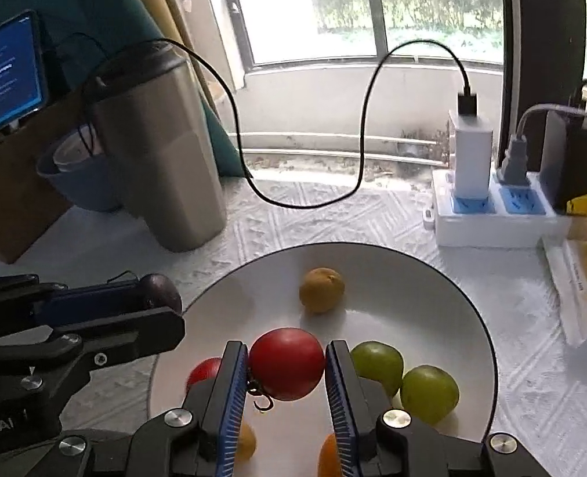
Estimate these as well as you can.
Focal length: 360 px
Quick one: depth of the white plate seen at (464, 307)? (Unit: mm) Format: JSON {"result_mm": 170}
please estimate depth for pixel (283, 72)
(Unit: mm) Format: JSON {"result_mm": 1745}
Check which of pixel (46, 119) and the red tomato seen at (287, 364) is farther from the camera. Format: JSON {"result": "pixel (46, 119)"}
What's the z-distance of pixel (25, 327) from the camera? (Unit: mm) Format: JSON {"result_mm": 129}
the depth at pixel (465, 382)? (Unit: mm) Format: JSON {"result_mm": 149}
